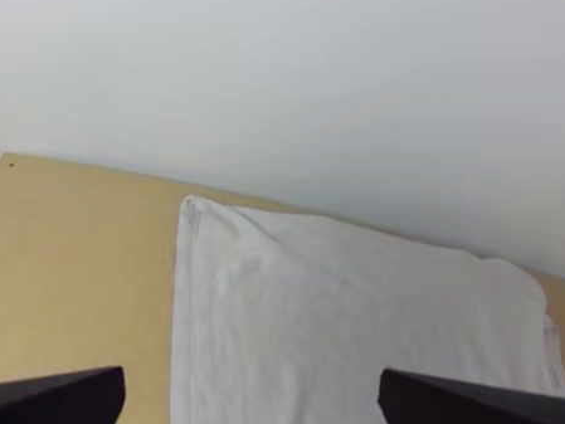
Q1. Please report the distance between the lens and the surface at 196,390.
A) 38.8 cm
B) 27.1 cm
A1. A

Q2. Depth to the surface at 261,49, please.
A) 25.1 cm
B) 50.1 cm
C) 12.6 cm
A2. B

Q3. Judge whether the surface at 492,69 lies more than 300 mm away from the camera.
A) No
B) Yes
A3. B

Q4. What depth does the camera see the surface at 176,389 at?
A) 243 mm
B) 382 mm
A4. B

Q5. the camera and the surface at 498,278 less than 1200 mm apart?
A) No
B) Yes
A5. B

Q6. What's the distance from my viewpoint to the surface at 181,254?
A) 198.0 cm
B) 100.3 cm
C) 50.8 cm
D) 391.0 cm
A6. C

